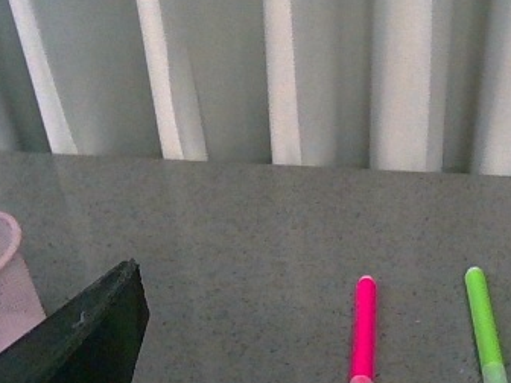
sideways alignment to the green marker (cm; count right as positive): 10
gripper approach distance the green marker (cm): 23
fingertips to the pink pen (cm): 37
